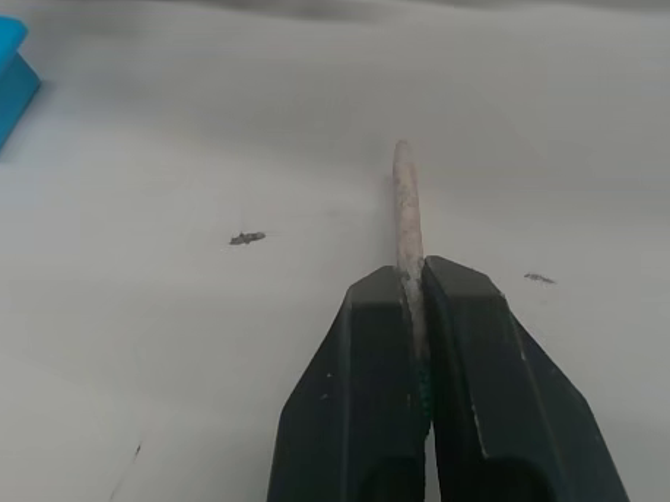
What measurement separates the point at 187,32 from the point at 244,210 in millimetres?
67

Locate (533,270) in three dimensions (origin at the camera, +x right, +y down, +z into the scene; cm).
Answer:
(3.9, 0.4, 11.2)

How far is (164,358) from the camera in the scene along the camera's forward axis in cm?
10.8

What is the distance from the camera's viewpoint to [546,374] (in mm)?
67

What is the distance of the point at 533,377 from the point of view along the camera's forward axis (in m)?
0.066

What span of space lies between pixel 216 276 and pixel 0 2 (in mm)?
127

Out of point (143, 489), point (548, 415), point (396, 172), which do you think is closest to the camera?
point (548, 415)

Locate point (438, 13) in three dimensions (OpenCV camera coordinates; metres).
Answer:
(0.029, -0.067, 0.158)

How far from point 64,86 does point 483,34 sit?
11.4cm

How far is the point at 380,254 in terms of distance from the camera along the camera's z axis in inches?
4.60

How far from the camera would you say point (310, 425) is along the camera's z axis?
0.212 ft

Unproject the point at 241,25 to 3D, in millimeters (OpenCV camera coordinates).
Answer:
(-26, -64, 160)

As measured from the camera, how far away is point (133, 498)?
95 millimetres

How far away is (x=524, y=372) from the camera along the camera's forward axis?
6.6 cm

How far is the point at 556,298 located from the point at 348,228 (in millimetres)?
44

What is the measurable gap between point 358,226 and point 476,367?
0.058m

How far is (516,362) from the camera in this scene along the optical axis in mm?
67

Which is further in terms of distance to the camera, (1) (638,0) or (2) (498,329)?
(1) (638,0)

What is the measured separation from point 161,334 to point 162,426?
18 millimetres

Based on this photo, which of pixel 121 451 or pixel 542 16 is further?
pixel 542 16

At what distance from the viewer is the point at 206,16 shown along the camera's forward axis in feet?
0.535

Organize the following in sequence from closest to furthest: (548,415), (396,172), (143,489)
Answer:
(548,415)
(143,489)
(396,172)
